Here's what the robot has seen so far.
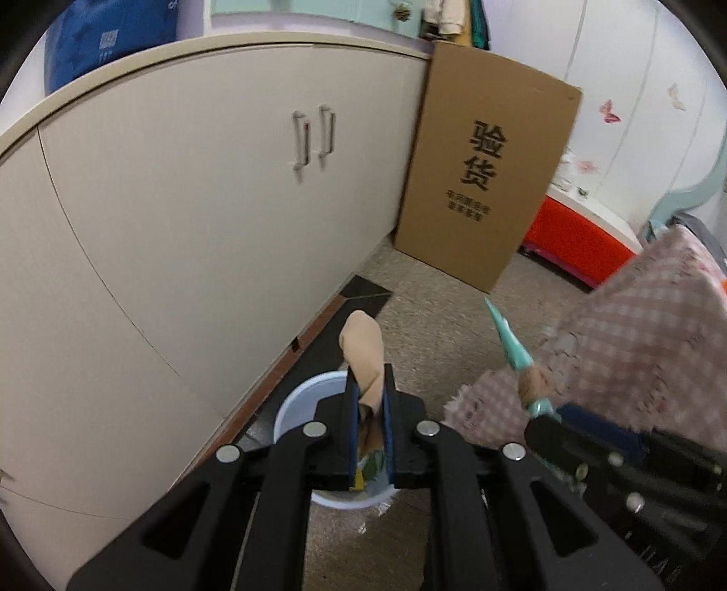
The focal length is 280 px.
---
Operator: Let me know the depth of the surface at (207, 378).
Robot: About 45.7 cm.
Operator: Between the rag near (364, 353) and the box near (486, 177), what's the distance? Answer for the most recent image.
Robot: About 83.3 cm.
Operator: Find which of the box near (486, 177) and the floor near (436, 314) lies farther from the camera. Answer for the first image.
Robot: The floor.
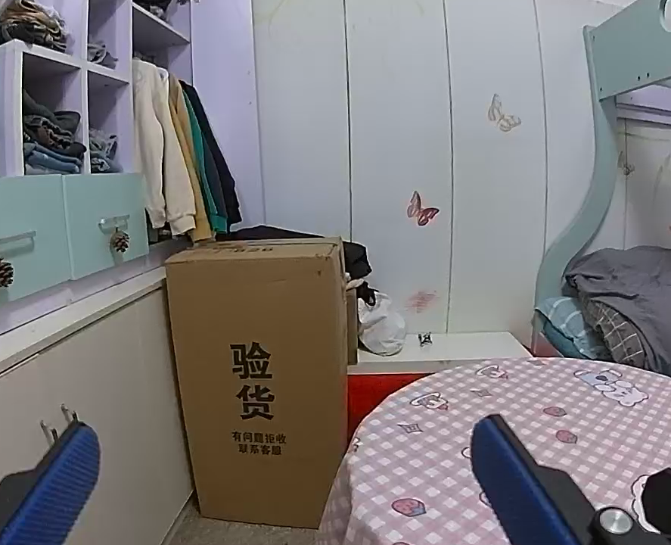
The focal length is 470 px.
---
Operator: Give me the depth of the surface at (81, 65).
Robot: About 93.1 cm.
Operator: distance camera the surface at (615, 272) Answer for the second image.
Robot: About 148.0 cm.
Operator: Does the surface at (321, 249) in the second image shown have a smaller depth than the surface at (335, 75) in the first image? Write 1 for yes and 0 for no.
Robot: 0
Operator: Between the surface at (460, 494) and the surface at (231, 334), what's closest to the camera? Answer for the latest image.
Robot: The surface at (460, 494).
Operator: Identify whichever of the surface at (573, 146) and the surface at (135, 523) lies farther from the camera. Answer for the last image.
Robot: The surface at (573, 146).
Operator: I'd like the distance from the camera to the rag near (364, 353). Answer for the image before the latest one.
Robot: About 11.5 cm.
